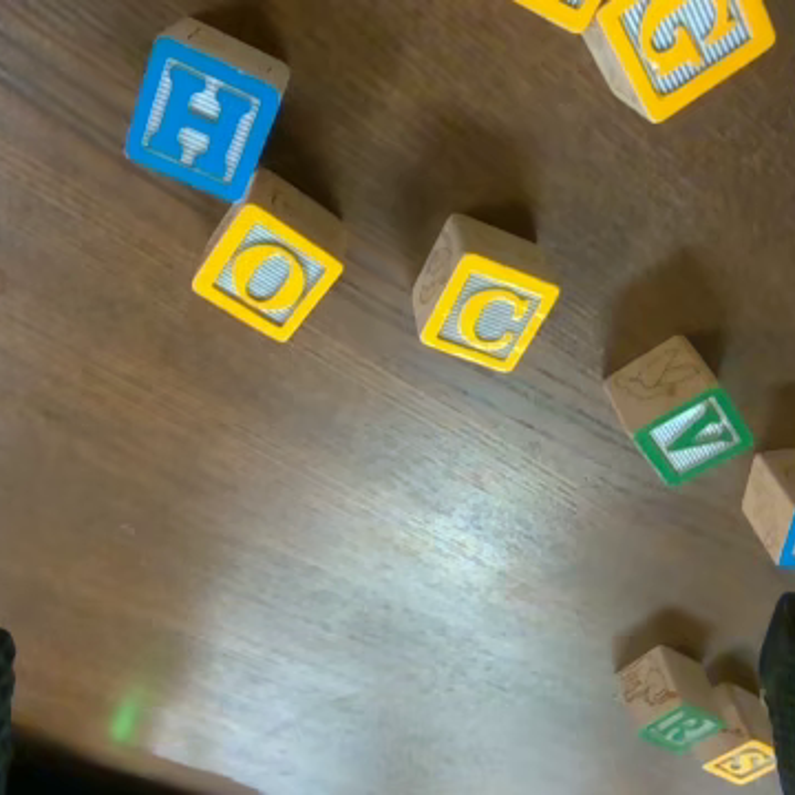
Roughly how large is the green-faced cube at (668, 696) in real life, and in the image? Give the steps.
Real size ≈ 4.3 cm
Opposite edges: (646, 655), (693, 742)
Size in the image = √((693 - 646)² + (742 - 655)²) = 99 px
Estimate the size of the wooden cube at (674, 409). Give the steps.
Real size ≈ 4.1 cm
Opposite edges: (643, 358), (710, 467)
Size in the image = √((710 - 643)² + (467 - 358)²) = 128 px
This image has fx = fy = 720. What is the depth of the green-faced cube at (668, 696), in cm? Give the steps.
Depth = focal length × real size / size in the image = 720 × 4.3 / 99 = 31.3 cm
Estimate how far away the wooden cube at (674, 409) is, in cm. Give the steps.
Depth = focal length × real size / size in the image = 720 × 4.1 / 128 = 23.1 cm
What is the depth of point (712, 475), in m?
0.273
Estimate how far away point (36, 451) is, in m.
0.262
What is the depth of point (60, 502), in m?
0.277
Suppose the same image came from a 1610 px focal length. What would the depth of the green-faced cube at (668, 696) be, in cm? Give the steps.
Depth = focal length × real size / size in the image = 1610 × 4.3 / 99 = 69.9 cm
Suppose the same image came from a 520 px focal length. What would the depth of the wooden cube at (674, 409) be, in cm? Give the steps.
Depth = focal length × real size / size in the image = 520 × 4.1 / 128 = 16.7 cm
